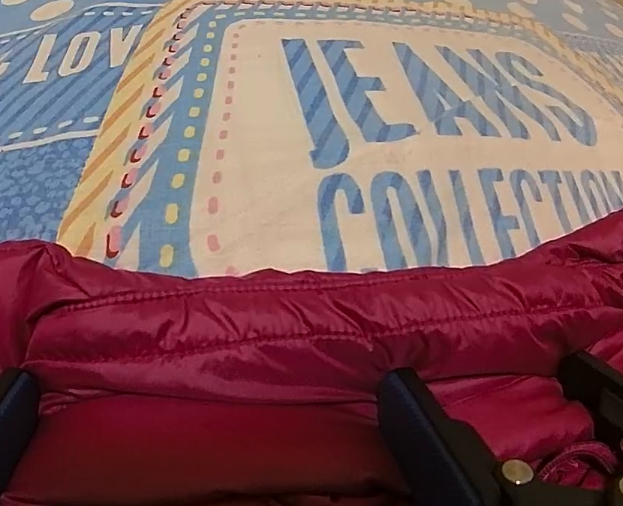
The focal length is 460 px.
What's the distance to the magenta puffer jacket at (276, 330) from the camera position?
101 millimeters
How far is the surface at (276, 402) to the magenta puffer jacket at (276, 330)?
17 millimeters
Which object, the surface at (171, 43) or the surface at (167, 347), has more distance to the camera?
The surface at (171, 43)
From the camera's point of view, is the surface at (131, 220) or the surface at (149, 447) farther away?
The surface at (131, 220)
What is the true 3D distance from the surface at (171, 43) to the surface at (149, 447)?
196 millimeters
